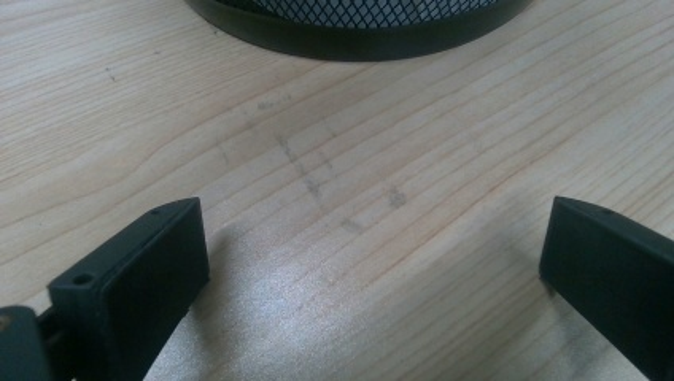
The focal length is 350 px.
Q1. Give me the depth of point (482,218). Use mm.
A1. 87 millimeters

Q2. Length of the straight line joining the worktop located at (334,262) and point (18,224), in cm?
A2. 7.6 centimeters

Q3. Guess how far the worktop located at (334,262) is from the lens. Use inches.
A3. 3.2 inches

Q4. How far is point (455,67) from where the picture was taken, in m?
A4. 0.107 meters

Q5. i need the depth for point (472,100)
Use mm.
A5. 101 millimeters

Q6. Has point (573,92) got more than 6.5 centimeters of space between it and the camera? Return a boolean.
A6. true

